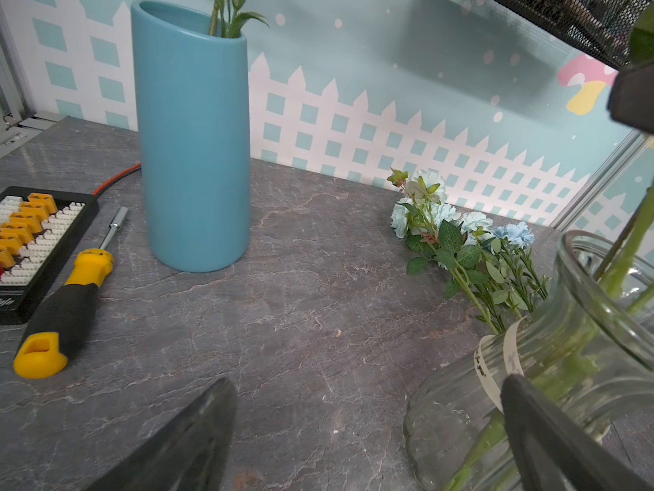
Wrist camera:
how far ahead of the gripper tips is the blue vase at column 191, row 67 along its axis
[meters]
Approximately 0.154 meters
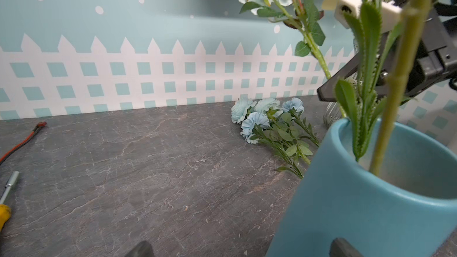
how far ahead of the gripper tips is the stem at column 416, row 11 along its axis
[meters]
Approximately 0.011 meters
